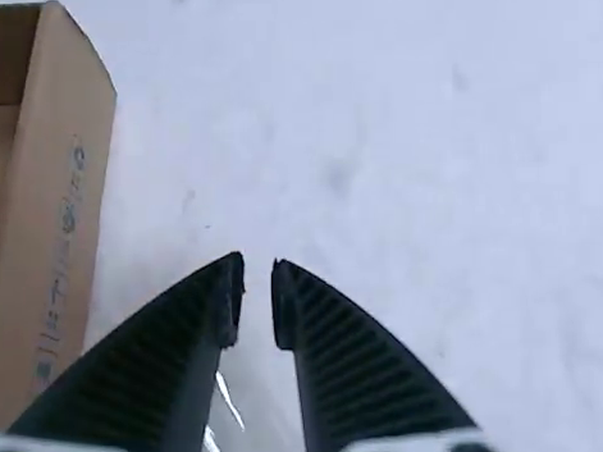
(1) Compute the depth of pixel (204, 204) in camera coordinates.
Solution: 211 millimeters
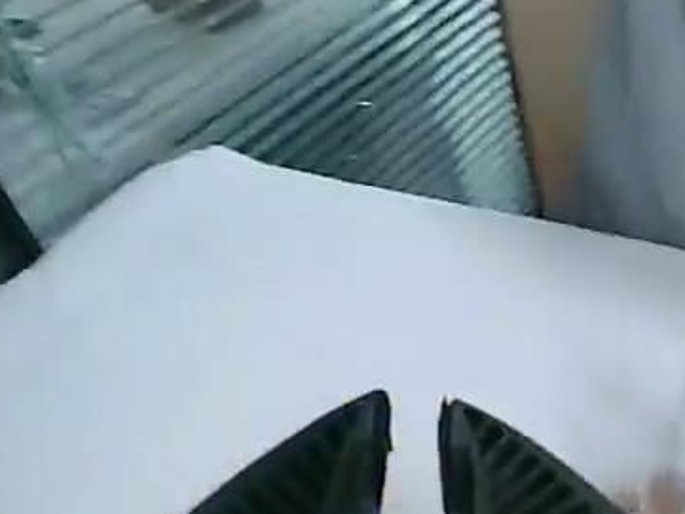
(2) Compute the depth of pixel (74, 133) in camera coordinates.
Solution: 874 millimeters
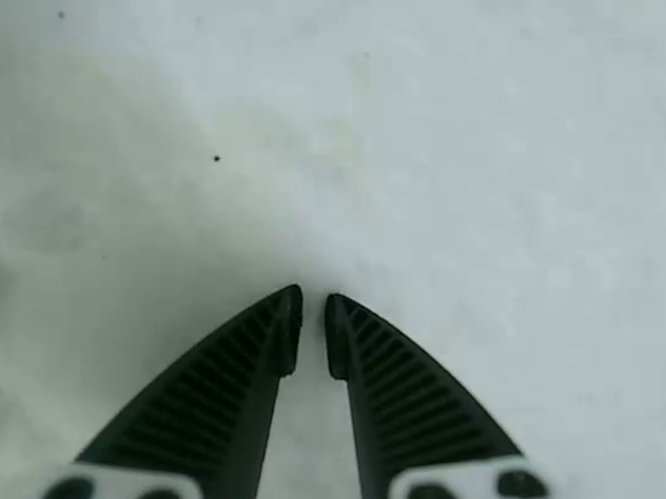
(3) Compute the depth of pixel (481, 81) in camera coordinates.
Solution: 118 millimeters
